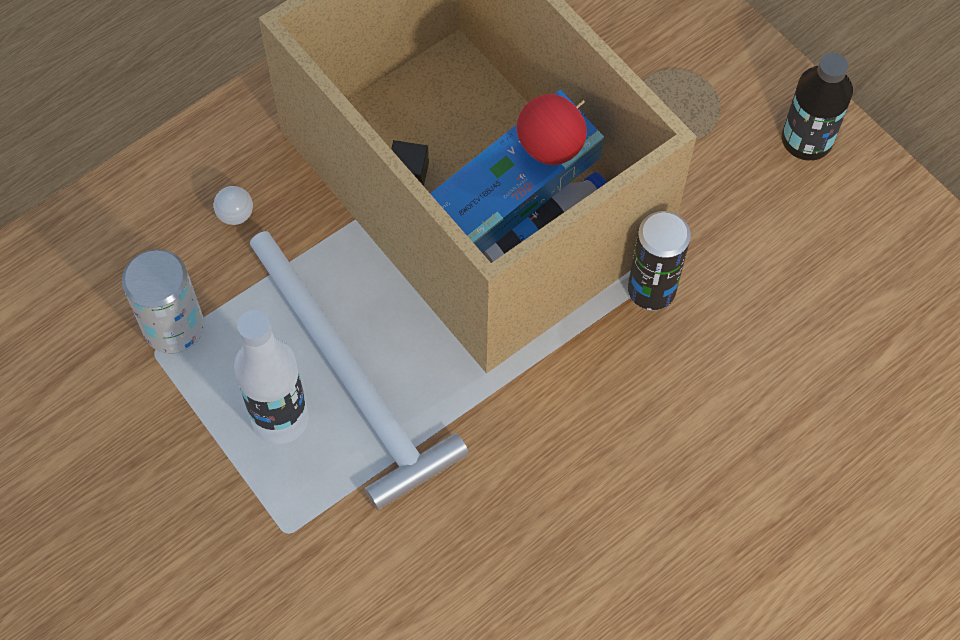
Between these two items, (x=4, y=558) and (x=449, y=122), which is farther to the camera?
(x=449, y=122)

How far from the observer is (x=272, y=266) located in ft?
5.77

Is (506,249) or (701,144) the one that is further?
(701,144)

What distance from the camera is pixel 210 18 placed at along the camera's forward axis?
106.85 inches

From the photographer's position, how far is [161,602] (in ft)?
5.33

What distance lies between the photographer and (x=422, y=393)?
172.0 cm

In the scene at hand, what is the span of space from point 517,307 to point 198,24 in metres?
1.28

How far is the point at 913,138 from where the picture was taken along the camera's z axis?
262.2cm

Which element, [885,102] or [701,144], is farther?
[885,102]

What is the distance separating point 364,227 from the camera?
5.893 feet

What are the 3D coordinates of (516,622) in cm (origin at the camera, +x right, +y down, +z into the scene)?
(3.6, 30.1, 161.7)

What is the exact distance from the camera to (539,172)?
1.68 m

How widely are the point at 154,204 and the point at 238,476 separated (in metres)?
0.34

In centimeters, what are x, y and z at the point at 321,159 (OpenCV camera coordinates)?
(-17.3, -17.6, 177.9)

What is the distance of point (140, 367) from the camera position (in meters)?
1.73

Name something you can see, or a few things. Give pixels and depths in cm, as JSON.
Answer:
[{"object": "can", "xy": [163, 300], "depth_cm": 163.0}, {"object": "ball", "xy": [233, 205], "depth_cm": 177.0}]

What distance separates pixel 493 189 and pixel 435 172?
0.17 m

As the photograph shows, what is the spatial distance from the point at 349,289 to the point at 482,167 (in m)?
0.21
